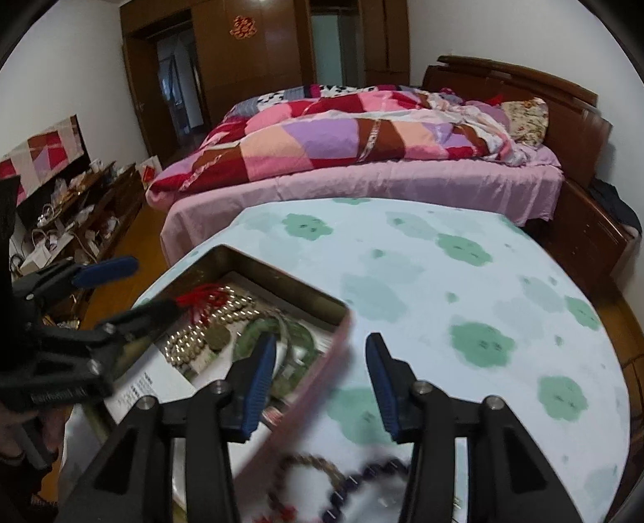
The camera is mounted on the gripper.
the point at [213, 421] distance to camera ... 6 cm
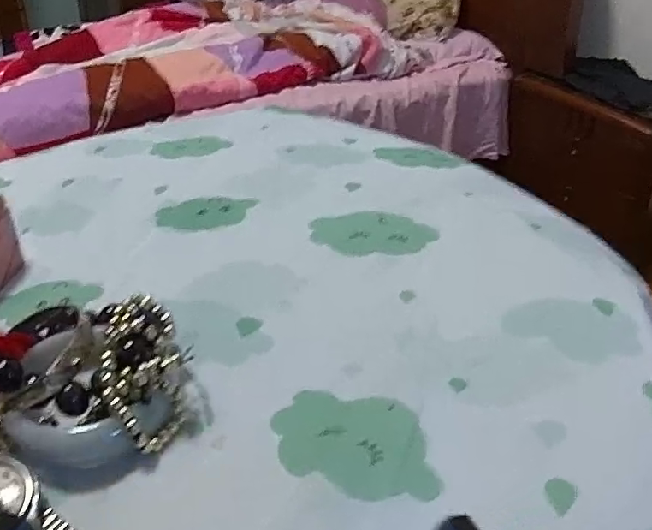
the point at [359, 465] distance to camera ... 17 cm
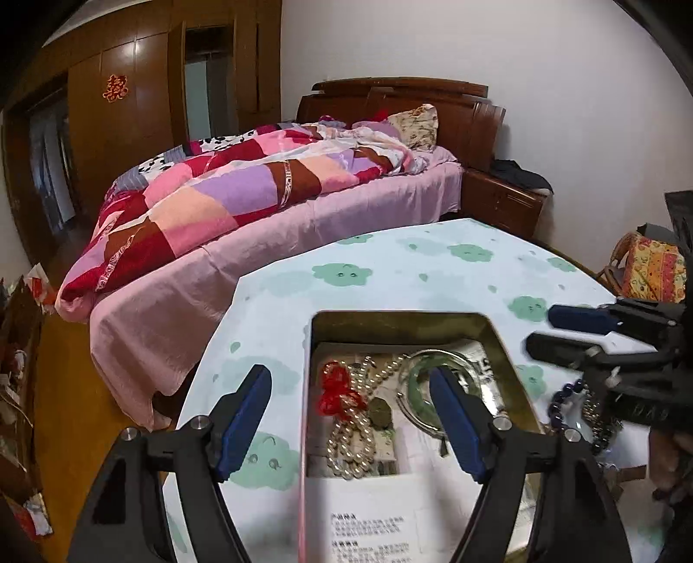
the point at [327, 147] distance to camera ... 111 cm
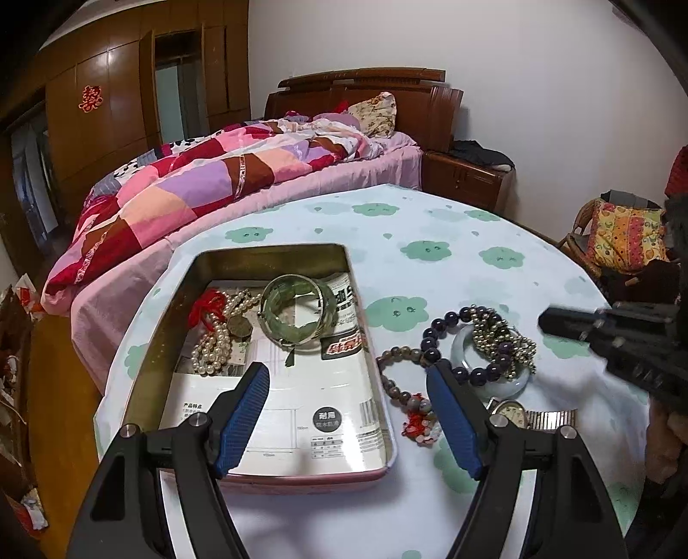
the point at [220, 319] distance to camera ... 21 cm
